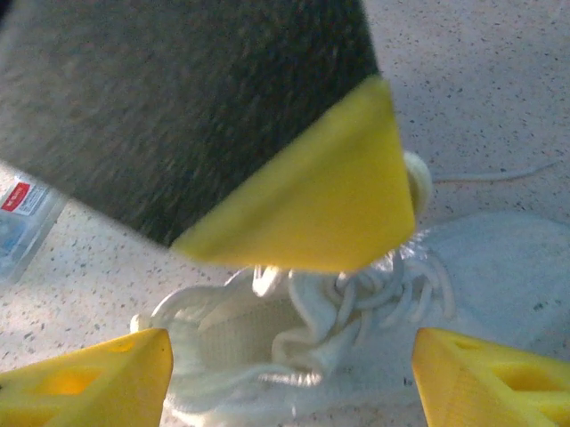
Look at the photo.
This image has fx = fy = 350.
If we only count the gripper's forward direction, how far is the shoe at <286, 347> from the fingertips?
The shoe at <286, 347>: 4.3 cm.
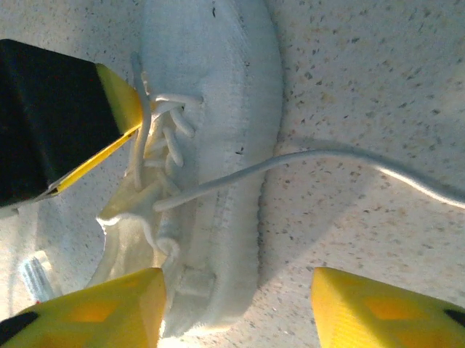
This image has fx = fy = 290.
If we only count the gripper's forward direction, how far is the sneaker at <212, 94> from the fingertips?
The sneaker at <212, 94>: 9.4 cm.
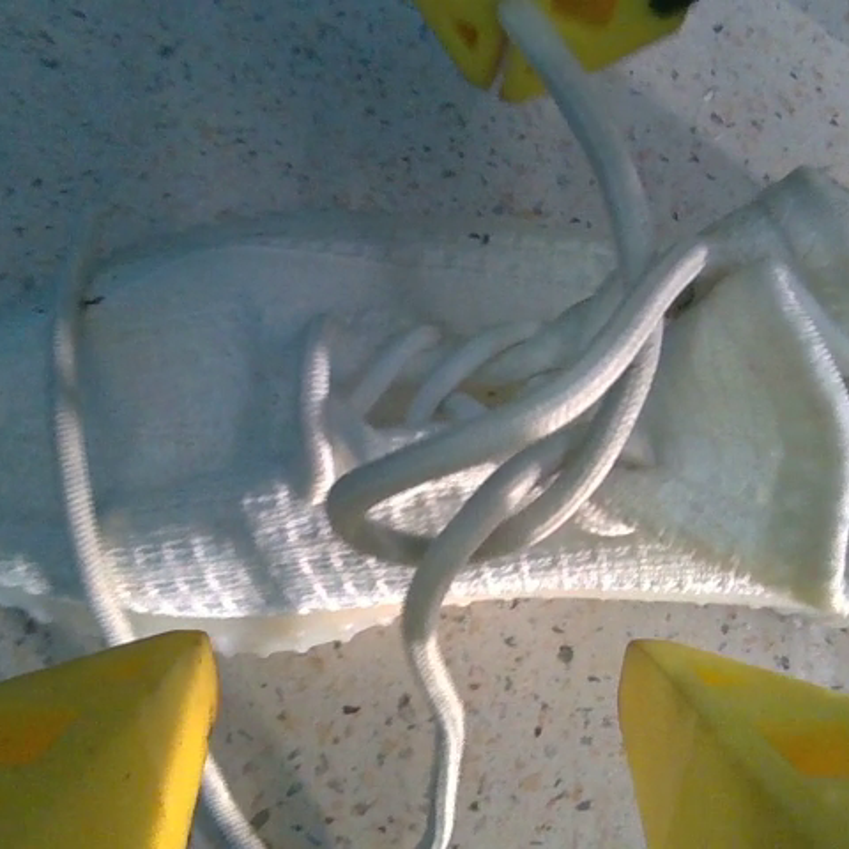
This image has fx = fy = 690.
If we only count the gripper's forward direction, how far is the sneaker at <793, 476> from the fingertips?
The sneaker at <793, 476>: 0.5 cm.
